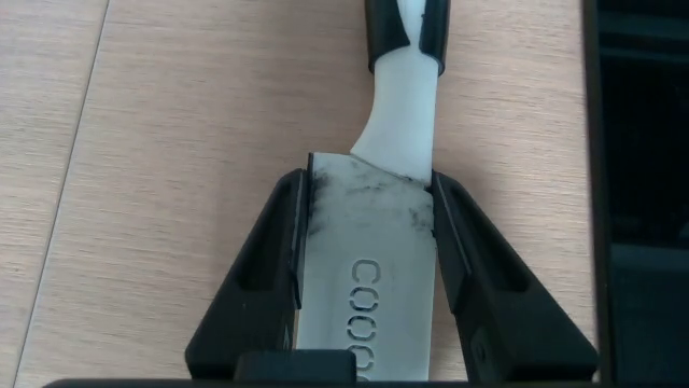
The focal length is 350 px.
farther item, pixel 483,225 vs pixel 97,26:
pixel 97,26
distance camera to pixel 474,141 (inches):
5.4
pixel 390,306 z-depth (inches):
4.4
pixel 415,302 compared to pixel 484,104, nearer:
pixel 415,302
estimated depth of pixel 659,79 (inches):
5.7
